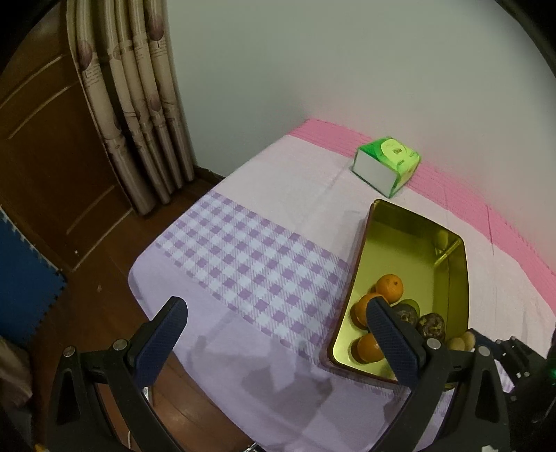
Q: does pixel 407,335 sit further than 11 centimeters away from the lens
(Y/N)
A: N.
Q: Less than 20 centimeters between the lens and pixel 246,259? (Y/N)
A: N.
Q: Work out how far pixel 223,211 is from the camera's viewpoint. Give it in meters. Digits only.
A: 0.334
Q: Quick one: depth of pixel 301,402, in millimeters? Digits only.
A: 180
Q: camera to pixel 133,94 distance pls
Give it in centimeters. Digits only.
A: 57.9
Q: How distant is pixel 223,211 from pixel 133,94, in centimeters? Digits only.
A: 77.3
